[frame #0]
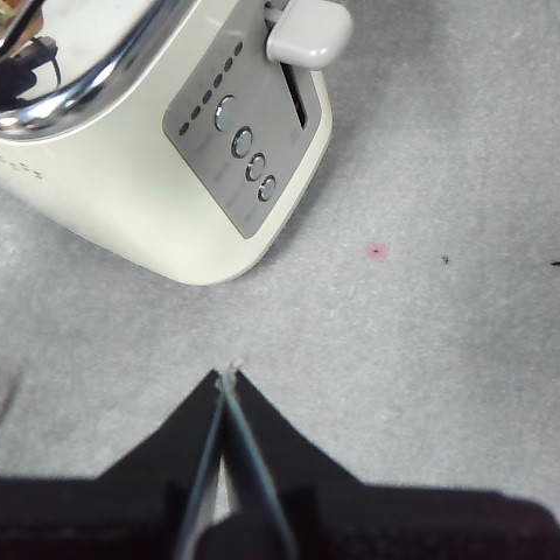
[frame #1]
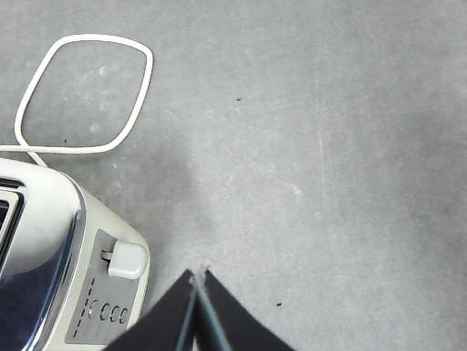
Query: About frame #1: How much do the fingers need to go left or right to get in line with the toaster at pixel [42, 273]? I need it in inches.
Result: Something like 4.3 inches left.
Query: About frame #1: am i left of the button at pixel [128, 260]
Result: No
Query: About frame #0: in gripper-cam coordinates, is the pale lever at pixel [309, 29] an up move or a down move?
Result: Needs to go up.
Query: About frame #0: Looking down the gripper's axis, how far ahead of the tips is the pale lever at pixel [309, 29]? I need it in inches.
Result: Close to 4.0 inches.
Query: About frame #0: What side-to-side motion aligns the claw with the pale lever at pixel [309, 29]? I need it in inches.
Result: 1.1 inches right.
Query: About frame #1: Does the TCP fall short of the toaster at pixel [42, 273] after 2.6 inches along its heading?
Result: Yes
